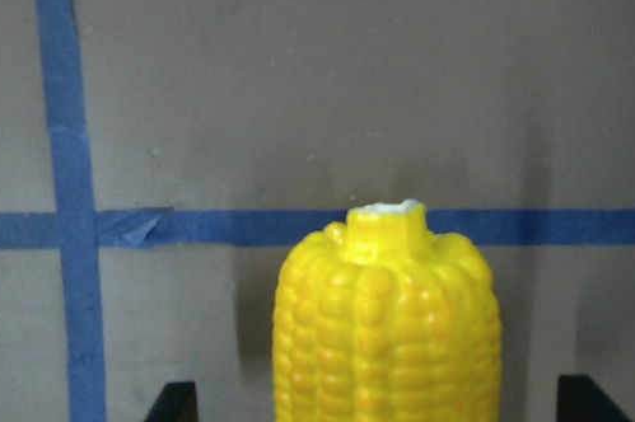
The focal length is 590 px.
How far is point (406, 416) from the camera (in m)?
0.12
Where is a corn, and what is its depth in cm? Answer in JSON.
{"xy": [387, 356], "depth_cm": 11.6}
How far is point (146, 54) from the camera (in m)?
0.15
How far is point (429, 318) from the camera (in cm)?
11.8
